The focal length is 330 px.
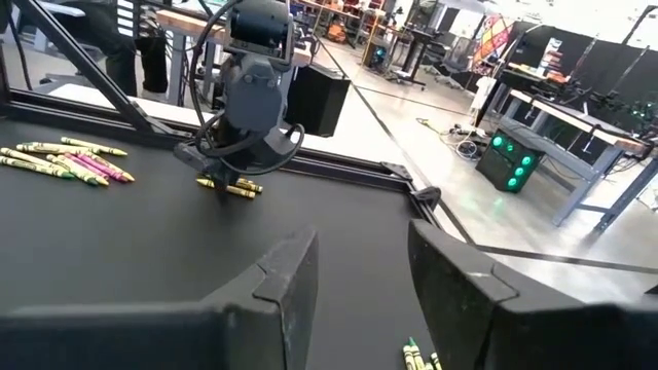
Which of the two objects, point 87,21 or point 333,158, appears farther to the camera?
point 87,21

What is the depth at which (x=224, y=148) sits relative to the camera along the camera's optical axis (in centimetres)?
42.4

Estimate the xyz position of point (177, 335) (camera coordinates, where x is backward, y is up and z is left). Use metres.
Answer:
(-0.036, -0.017, 0.016)

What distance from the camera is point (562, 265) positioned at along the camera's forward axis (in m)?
2.334

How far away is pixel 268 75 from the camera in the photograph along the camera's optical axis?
36.2 cm

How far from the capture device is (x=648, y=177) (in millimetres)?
2836

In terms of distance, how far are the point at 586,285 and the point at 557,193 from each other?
4.057 ft

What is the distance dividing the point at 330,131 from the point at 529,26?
2.500m

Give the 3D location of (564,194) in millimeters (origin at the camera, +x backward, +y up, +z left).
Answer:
(-3143, -113, -2250)

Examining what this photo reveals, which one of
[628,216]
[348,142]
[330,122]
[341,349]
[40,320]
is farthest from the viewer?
[628,216]

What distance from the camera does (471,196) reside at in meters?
2.901

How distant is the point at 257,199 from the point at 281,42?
0.797 feet

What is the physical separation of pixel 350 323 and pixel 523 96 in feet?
12.082

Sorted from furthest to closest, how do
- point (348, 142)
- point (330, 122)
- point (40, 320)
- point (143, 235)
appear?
point (348, 142) > point (330, 122) > point (143, 235) > point (40, 320)

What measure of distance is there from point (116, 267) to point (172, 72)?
64.24 inches

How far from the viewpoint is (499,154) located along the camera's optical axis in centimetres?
328.7

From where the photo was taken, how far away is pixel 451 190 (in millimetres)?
2895

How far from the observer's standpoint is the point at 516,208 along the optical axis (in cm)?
295.8

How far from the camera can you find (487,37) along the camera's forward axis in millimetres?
4375

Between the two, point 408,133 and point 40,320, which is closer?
point 40,320

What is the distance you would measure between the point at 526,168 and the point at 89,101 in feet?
11.094

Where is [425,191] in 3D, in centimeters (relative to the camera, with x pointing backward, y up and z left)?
(-64.9, -1.7, -18.8)

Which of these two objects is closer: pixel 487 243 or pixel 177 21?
pixel 177 21
